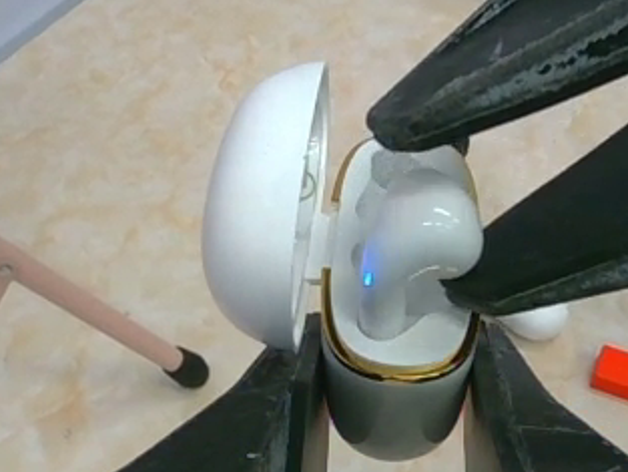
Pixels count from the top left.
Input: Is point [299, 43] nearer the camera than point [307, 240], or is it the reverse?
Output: point [307, 240]
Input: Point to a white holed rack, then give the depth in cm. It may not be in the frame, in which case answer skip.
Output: skip
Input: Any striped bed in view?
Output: no
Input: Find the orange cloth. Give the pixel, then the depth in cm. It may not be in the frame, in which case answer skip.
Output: skip
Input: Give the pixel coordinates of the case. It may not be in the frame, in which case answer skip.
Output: [255, 205]
